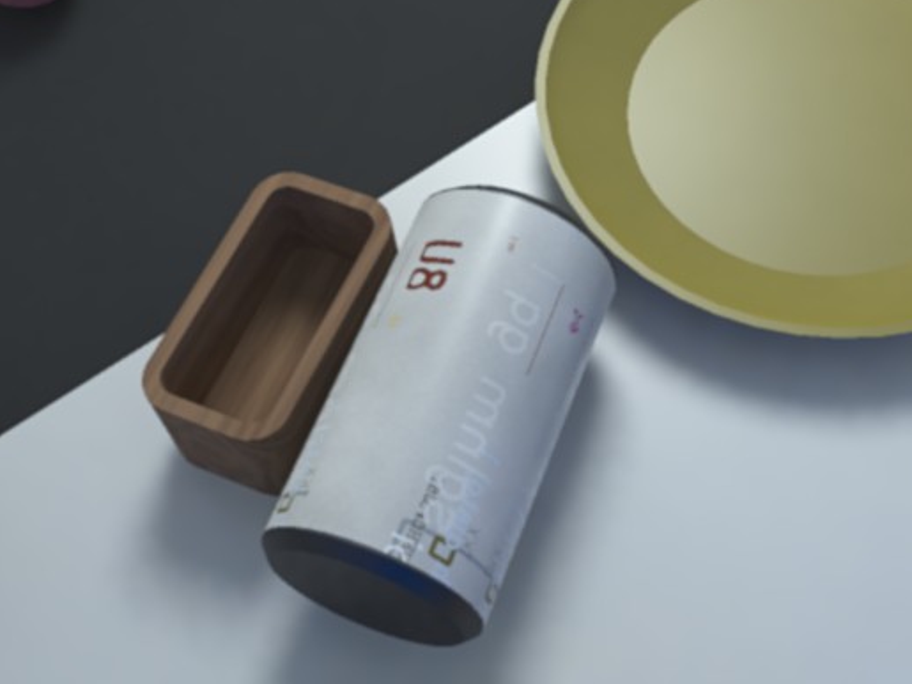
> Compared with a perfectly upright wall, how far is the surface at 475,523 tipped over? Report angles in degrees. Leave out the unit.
40
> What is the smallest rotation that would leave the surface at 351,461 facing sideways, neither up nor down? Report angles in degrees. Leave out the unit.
72
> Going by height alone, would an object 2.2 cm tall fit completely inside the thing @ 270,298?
yes
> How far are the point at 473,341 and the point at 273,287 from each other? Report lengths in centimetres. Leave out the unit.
10.9
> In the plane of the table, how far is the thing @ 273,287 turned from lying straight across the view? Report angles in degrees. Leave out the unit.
65
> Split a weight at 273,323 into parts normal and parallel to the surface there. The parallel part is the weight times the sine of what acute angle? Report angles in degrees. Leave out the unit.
0
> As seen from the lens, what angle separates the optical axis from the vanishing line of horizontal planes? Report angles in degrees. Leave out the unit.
61
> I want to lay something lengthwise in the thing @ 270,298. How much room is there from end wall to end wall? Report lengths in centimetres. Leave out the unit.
7.8
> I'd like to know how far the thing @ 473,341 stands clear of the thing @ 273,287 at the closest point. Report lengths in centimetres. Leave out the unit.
0.4
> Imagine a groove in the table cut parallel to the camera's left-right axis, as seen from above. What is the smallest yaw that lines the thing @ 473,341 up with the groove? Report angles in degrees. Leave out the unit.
68
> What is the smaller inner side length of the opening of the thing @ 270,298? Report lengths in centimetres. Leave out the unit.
3.7
